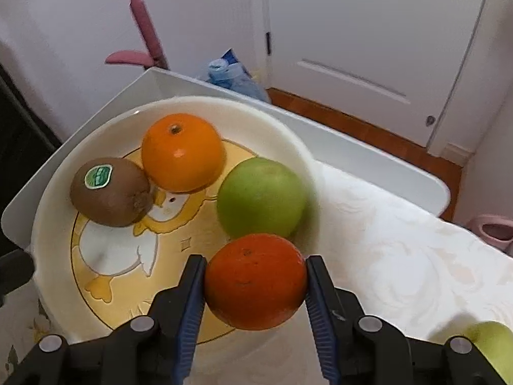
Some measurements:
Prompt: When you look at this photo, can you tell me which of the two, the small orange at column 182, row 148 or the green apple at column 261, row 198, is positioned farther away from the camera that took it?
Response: The small orange is further.

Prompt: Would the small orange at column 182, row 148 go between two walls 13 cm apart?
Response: Yes.

